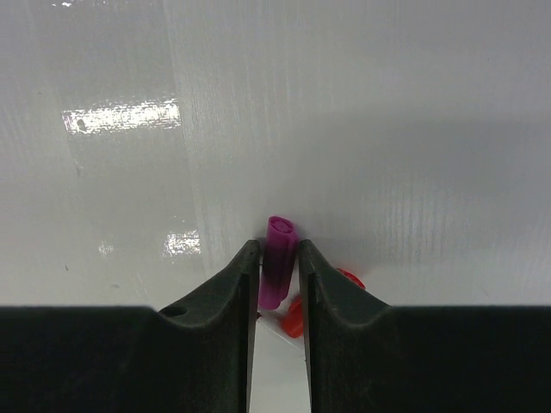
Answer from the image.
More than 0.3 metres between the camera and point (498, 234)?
no
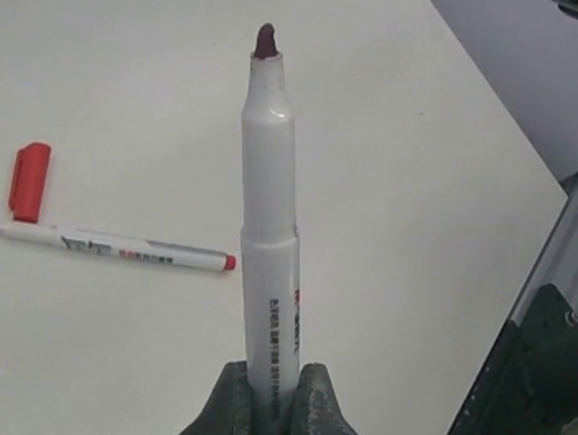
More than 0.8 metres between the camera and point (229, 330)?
no
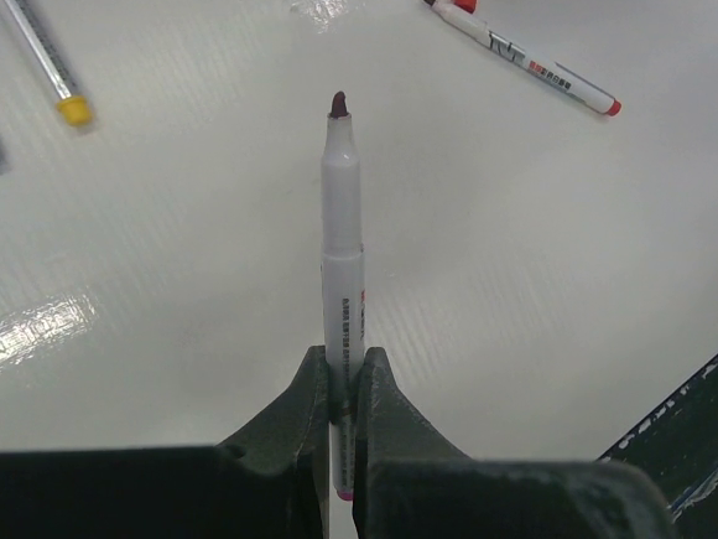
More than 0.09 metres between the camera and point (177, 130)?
yes
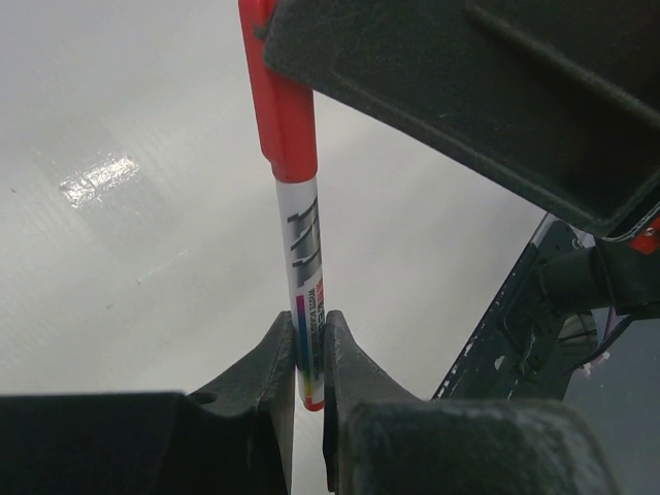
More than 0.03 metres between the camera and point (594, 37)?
yes
